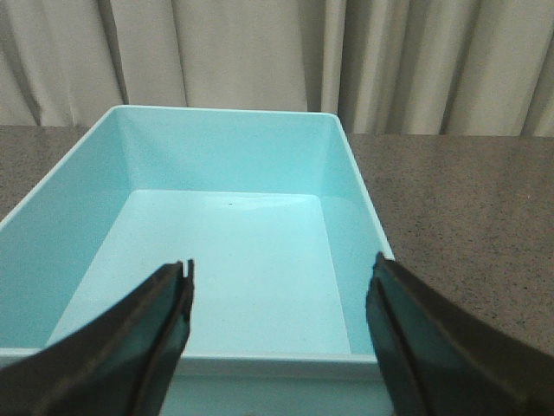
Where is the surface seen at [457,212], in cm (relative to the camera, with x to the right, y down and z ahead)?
(20.9, 2.8, 49.6)

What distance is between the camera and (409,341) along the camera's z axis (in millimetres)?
91

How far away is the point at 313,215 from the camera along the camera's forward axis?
470 mm

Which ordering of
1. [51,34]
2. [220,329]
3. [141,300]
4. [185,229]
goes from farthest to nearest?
[51,34] > [185,229] > [220,329] > [141,300]

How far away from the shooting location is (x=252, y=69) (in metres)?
0.624

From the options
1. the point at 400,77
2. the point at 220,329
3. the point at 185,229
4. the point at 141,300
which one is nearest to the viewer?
the point at 141,300

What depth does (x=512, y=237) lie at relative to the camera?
1.495 feet

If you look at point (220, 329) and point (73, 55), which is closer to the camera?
point (220, 329)

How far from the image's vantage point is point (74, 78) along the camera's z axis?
613 millimetres

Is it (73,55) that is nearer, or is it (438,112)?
(73,55)

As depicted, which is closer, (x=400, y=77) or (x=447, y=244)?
(x=447, y=244)

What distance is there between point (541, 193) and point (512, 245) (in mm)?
148

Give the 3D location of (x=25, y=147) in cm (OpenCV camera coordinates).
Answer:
(-34.9, -5.7, 59.3)

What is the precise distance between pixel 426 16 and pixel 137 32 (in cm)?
41.2

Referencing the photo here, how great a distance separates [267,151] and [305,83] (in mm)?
218

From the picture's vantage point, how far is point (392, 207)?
499mm

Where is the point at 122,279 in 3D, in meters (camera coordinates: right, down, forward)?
(-0.135, 0.079, 0.371)

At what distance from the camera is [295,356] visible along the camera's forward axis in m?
0.189

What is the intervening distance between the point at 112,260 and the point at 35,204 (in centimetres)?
10.9

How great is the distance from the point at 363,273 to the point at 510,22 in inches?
20.20

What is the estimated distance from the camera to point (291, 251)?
1.355 ft

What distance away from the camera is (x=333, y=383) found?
0.197 m

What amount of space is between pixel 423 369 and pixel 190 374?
0.449 feet
